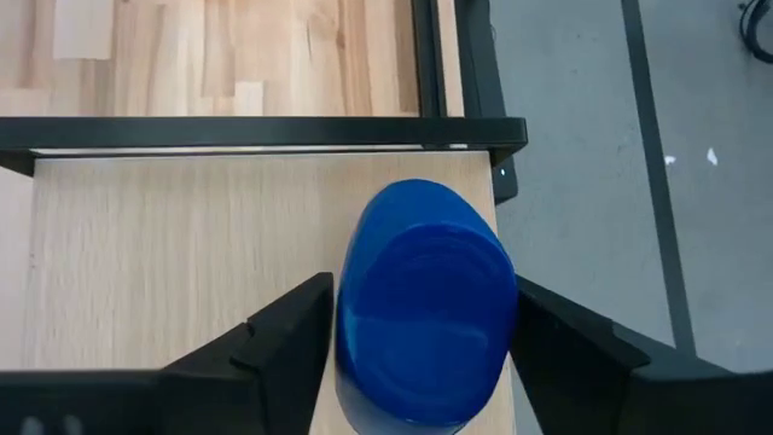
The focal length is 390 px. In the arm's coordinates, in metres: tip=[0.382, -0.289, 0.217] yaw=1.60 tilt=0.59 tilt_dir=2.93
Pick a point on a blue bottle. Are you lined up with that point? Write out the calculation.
Blue bottle: pixel (422, 301)
Where the gripper would land: (421, 286)
Gap right in the picture: about -0.006 m
Gap up in the picture: about -0.005 m
Picture right, in the arm's axes = (cos(yaw), sin(yaw)) = (cos(1.60), sin(1.60)) = (-0.029, 1.000)
Picture up, in the arm's axes = (-sin(yaw), cos(yaw)) = (-1.000, -0.029)
Move = gap right * picture right + gap up * picture up = -0.006 * (-0.029, 1.000) + (-0.005) * (-1.000, -0.029) = (0.005, -0.006) m
Target = tip + move = (0.382, -0.289) + (0.005, -0.006) = (0.387, -0.295) m
Length of the move = sqrt(0.005^2 + (-0.006)^2) = 0.008 m
Lined up (within 0.02 m)? 0.008 < 0.02, so yes
